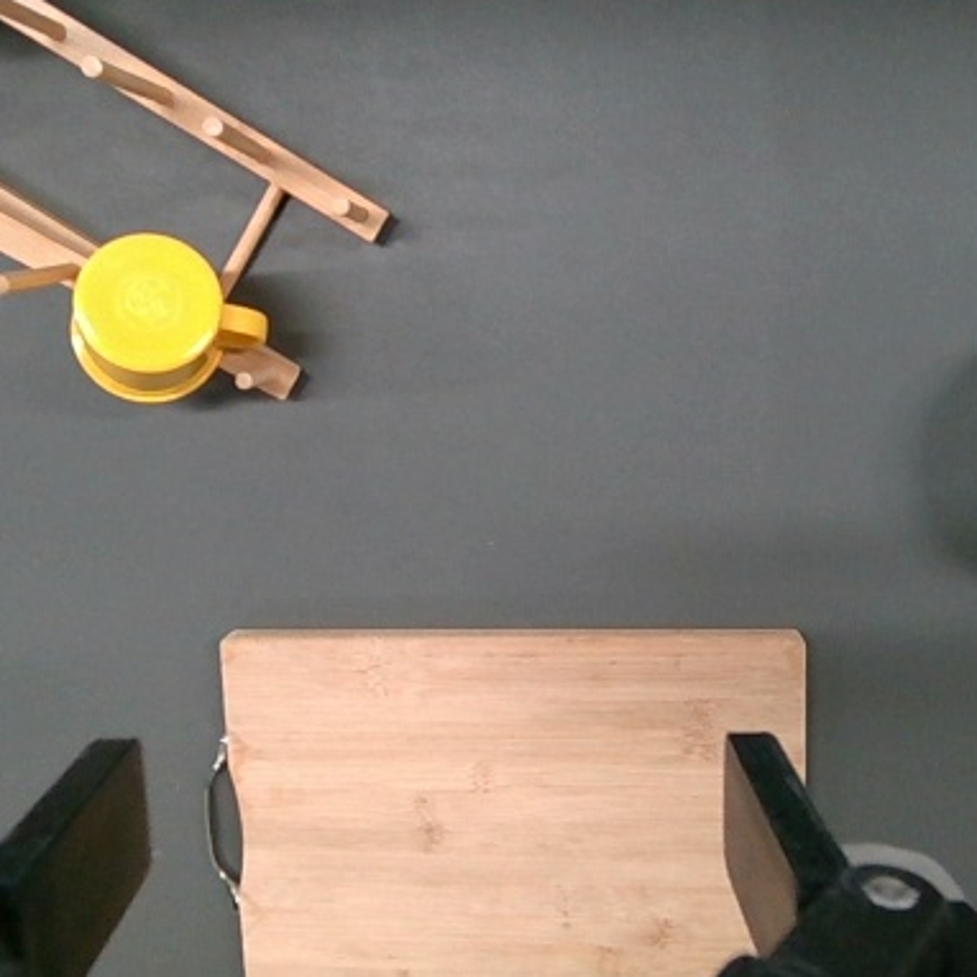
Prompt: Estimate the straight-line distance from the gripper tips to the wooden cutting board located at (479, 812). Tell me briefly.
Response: 43.4 cm.

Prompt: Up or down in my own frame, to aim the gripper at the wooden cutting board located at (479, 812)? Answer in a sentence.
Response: Move down.

